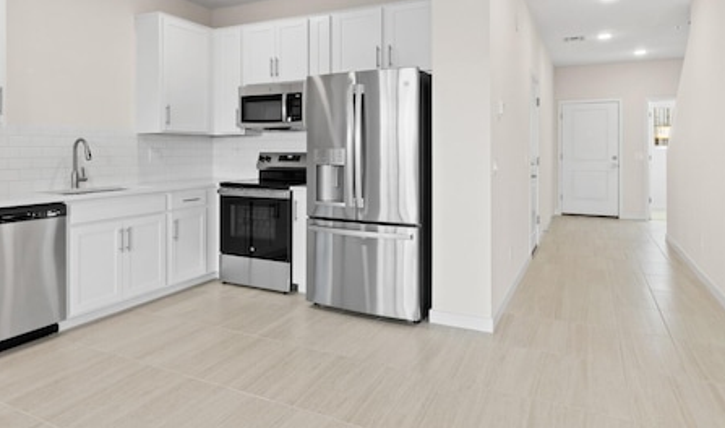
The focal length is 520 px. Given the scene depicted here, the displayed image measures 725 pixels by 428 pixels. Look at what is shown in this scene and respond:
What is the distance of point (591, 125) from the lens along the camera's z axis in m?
9.70

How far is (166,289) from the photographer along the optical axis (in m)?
4.48

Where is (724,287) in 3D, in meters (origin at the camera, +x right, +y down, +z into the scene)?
(2.86, 0.58, 4.21)

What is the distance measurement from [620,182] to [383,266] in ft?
24.1

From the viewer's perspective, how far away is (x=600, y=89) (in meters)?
9.56

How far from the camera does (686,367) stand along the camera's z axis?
10.1ft

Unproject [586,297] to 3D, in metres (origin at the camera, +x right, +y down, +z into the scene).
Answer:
(1.94, 0.72, 4.57)

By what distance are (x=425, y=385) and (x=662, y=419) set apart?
1114 millimetres

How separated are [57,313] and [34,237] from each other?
0.57 metres

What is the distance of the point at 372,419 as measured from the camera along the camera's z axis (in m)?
2.47

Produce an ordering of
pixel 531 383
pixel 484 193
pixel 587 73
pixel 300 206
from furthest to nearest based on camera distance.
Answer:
pixel 587 73 > pixel 300 206 > pixel 484 193 > pixel 531 383

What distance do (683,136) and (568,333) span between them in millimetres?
3543

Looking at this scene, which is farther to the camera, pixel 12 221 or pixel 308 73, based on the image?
pixel 308 73

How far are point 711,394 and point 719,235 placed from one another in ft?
6.95

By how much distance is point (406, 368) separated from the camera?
3.06m

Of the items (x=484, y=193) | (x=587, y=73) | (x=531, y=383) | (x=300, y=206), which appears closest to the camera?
(x=531, y=383)

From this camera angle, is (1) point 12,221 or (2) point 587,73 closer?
(1) point 12,221

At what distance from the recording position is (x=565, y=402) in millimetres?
2640

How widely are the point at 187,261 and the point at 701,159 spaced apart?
4.89m

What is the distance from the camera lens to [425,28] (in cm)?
420

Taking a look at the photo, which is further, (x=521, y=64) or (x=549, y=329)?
(x=521, y=64)

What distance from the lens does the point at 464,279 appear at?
12.3 feet

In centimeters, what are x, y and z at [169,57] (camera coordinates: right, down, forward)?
(-179, -145, 471)
